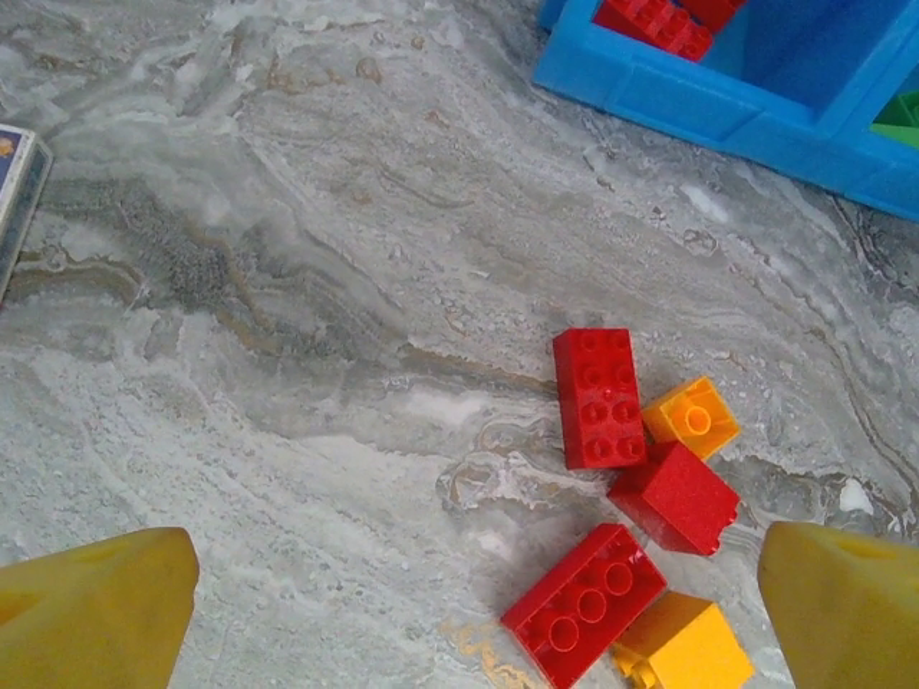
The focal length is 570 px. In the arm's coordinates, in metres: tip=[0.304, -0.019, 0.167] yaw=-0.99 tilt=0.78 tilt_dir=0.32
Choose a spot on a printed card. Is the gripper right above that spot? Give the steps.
Printed card: pixel (15, 187)
Going straight down, the gripper lands at: (382, 536)
Offset right in the picture ≈ -0.150 m
Offset up in the picture ≈ 0.130 m
Picture right, in the arm's axes = (cos(yaw), sin(yaw)) = (cos(-0.99), sin(-0.99)) = (0.549, -0.836)
Picture up, in the arm's axes = (-sin(yaw), cos(yaw)) = (0.836, 0.549)
Move = offset right × picture right + offset up × picture up = -0.150 × (0.549, -0.836) + 0.130 × (0.836, 0.549) = (0.026, 0.197) m
New position = tip + move = (0.304, -0.019) + (0.026, 0.197) = (0.330, 0.178) m
Distance to move = √(0.026² + 0.197²) = 0.199 m
Lined up (within 0.02 m)? 0.199 ≥ 0.02, so no
